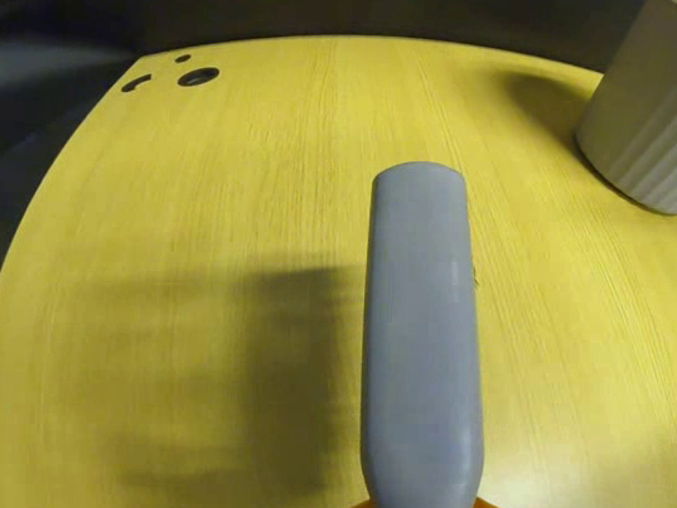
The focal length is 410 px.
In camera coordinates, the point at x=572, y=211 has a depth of 316 mm.
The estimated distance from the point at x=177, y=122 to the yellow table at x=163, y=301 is 232 mm.
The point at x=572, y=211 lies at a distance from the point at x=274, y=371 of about 290 mm.
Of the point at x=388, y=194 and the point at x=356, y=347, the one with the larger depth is the point at x=356, y=347.
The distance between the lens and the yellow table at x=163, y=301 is 260 mm.
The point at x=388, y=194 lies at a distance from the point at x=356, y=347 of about 133 mm.
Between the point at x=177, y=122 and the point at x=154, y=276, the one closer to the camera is the point at x=154, y=276.
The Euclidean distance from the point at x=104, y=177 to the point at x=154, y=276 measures 157 mm.
